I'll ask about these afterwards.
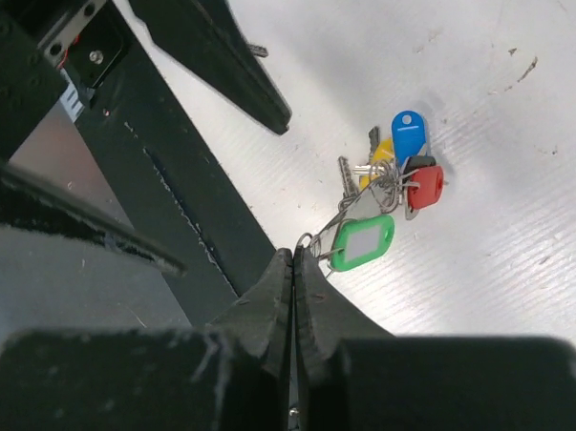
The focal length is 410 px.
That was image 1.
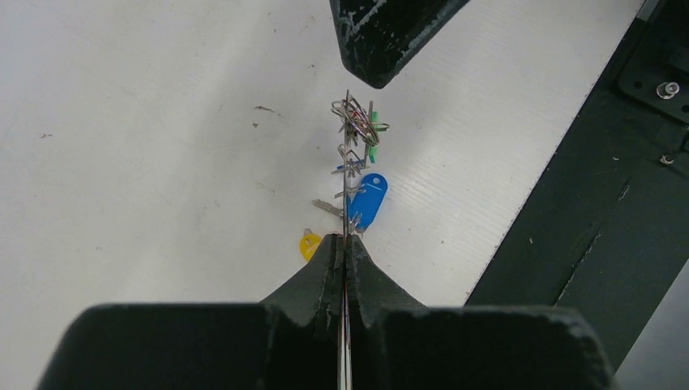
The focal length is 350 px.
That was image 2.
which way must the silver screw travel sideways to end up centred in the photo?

left

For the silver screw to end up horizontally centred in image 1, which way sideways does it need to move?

right

